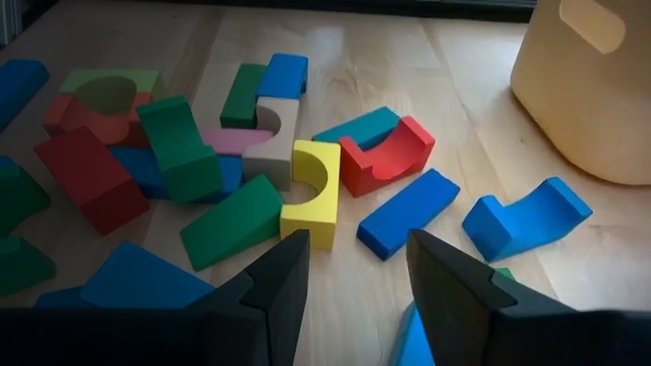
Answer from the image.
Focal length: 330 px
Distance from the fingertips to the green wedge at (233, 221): 3.9 in.
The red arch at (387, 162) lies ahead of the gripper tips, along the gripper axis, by 4.9 in.
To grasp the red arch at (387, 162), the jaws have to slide right.
